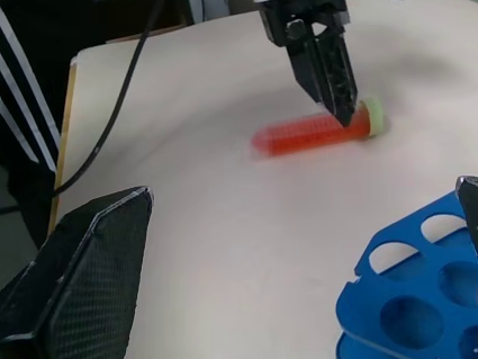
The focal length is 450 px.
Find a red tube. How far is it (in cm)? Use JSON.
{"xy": [310, 133], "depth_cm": 36.2}
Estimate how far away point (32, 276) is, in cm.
6.2
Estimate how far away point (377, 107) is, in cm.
36.5
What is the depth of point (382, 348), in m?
0.189
